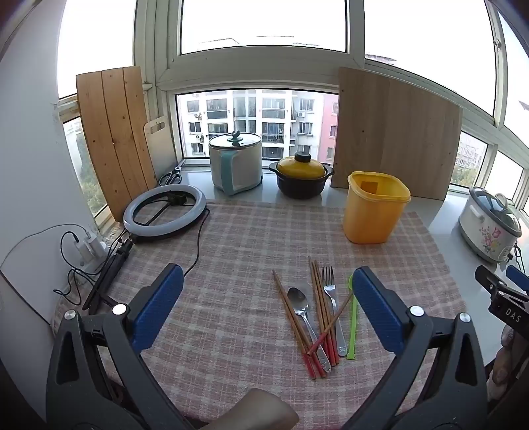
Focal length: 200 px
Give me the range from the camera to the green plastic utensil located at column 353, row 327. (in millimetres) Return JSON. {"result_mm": 279}
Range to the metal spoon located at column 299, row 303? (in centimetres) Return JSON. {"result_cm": 32.9}
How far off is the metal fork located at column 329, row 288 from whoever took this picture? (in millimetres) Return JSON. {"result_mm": 354}
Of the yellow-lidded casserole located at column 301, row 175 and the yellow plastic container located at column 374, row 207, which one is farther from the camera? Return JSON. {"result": "yellow-lidded casserole"}
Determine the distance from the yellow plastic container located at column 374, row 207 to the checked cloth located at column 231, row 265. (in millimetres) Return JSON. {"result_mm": 314}
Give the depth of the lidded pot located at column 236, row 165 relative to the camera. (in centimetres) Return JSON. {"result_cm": 56.9}
